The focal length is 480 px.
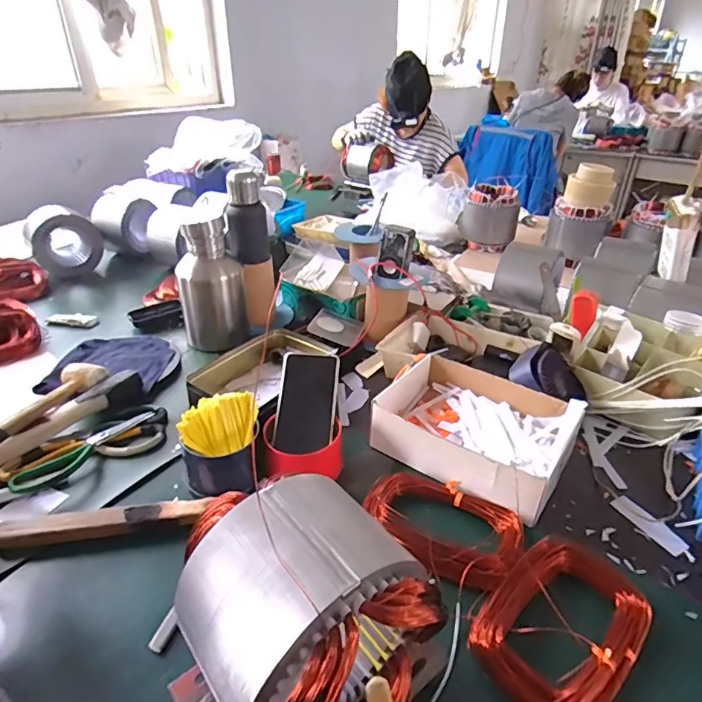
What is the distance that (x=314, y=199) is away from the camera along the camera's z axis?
2142 millimetres

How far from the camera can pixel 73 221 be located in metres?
1.26

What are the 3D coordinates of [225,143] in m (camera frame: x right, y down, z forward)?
(-0.453, -0.752, 1.735)

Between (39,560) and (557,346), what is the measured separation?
0.76 metres

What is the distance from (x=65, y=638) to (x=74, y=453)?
24.8cm

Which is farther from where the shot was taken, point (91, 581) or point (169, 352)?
point (169, 352)

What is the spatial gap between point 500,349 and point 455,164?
57.61 inches

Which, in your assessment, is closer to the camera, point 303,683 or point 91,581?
point 303,683

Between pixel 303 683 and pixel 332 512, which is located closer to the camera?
pixel 303 683

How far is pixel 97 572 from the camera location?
52.4cm

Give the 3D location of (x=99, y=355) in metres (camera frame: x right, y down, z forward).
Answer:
(-0.463, 0.008, 0.882)

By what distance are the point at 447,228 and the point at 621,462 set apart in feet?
3.38

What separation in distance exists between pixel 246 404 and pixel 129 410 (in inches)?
8.84

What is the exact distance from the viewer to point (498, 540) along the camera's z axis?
0.54 m

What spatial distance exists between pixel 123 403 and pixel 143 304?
40.6cm

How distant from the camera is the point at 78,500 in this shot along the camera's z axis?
61.4 centimetres

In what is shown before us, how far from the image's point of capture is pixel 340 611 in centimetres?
28.9

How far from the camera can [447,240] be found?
1508mm

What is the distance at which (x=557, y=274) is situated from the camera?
100.6 centimetres

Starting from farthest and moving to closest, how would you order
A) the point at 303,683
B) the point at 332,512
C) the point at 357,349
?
1. the point at 357,349
2. the point at 332,512
3. the point at 303,683

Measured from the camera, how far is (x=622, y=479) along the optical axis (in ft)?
2.17

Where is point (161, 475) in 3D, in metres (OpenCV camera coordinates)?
(-0.256, 0.168, 0.648)

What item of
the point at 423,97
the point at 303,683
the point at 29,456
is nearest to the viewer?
the point at 303,683
